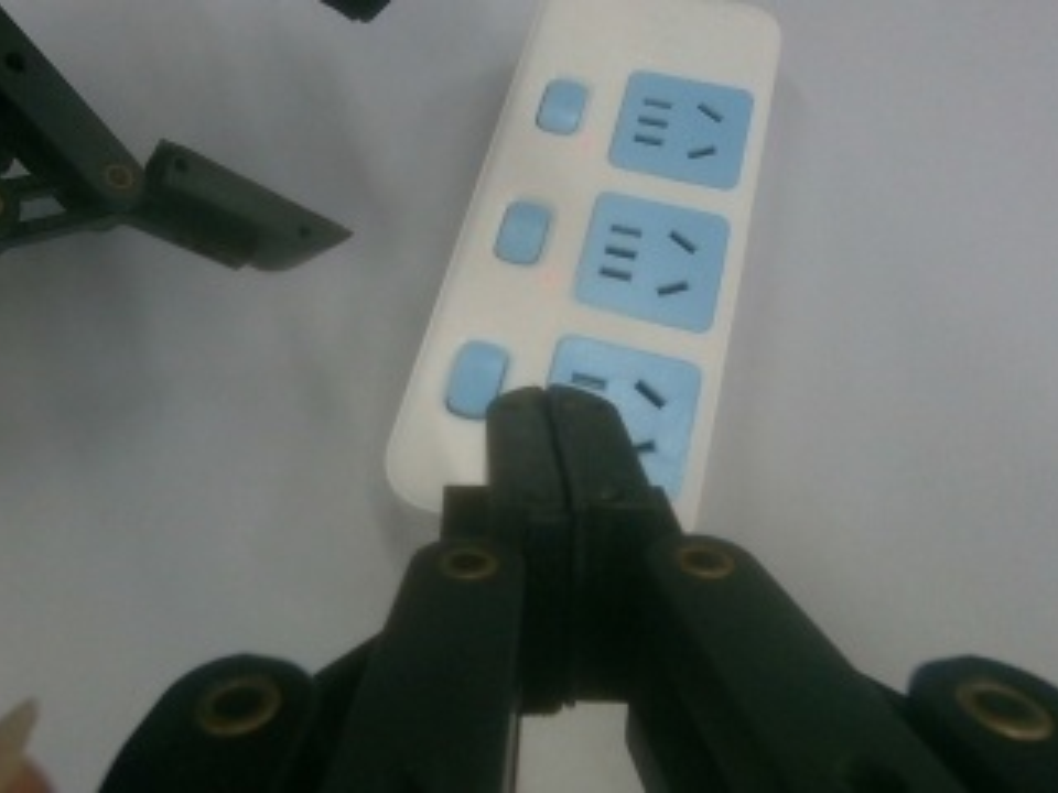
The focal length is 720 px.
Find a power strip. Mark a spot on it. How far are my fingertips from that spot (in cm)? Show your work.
Where the fingertips would meet: at (537, 451), depth ≈ 11.2 cm
Power strip: at (593, 282), depth ≈ 17.6 cm
Forward = object depth - fingertip depth = 17.6 - 11.2 = 6.4 cm
Right of the fingertips ≈ 1.9 cm
Down from the fingertips ≈ -3.7 cm
Straight-line distance = √(forward² + right² + down²) = √(6.4² + 1.9² + (-3.7)²) = 7.6 cm
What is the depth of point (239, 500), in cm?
19.0
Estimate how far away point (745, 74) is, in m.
0.197
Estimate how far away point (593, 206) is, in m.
0.184
